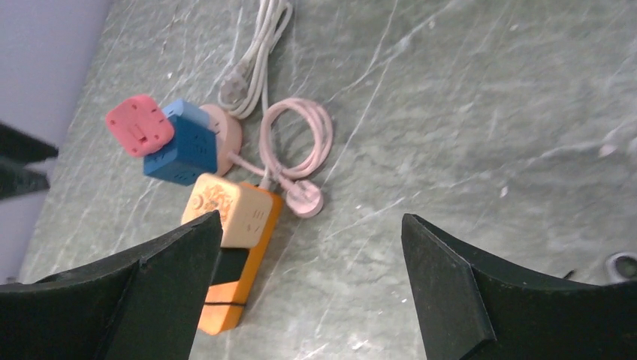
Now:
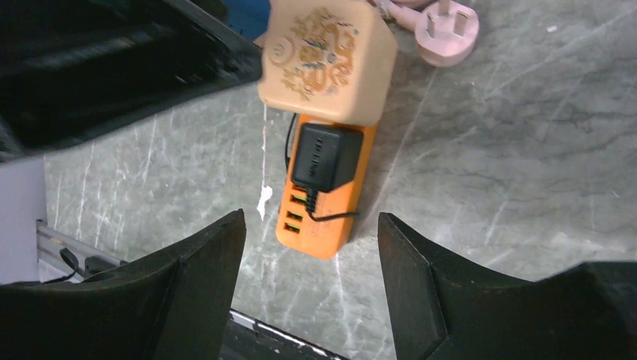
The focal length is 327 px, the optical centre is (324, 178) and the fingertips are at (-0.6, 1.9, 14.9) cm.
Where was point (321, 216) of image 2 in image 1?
[211, 301]
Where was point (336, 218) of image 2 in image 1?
[223, 305]
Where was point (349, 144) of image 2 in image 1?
[229, 258]
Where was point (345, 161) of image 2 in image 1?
[226, 268]
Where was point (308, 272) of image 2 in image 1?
[207, 347]
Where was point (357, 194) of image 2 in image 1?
[246, 291]
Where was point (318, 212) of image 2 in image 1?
[208, 299]
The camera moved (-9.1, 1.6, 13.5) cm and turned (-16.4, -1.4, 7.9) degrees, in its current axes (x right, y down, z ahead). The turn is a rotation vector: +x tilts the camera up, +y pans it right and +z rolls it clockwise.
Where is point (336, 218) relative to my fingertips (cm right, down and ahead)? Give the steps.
In image 1: (223, 305)
Lens distortion: small
With the camera's turn undone = (223, 305) rotated by (16.4, 1.4, -7.9) degrees = (249, 216)
Shift in x = 249 − 336 = -87 px
Pixels from centre = 249 − 324 = -75 px
Depth = (focal length × move right − pixels from centre × move ahead) / shift = (327 × (-9.1) − (-75) × 13.5) / (-87) = (-2975.7 − (-1012.5)) / (-87) = -1963.2 / (-87) = 22.6 cm
Right of the camera = (x − centre x) × depth / focal length = (336 − 324) × 22.6 / 327 = 0.8 cm
Down from the camera = (y − centre y) × depth / focal length = (218 − 178) × 22.6 / 327 = 2.8 cm
From the fingertips = (right, down, depth) − fingertips = (0.8, 2.8, 22.6) − (-0.6, 1.9, 14.9) = (1.4, 0.9, 7.7) cm
Would the fingertips close on that exact spot? no
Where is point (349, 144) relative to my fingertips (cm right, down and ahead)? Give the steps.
In image 1: (229, 258)
Lens distortion: small
With the camera's turn undone = (229, 258) rotated by (16.4, 1.4, -7.9) degrees = (246, 174)
Shift in x = 246 − 349 = -103 px
Pixels from centre = 246 − 324 = -78 px
Depth = (focal length × move right − pixels from centre × move ahead) / shift = (327 × (-9.1) − (-78) × 13.5) / (-103) = (-2975.7 − (-1053)) / (-103) = -1922.7 / (-103) = 18.7 cm
Right of the camera = (x − centre x) × depth / focal length = (349 − 324) × 18.7 / 327 = 1.4 cm
Down from the camera = (y − centre y) × depth / focal length = (144 − 178) × 18.7 / 327 = -1.9 cm
From the fingertips = (right, down, depth) − fingertips = (1.4, -1.9, 18.7) − (-0.6, 1.9, 14.9) = (2.0, -3.8, 3.8) cm
Would the fingertips close on that exact spot? no
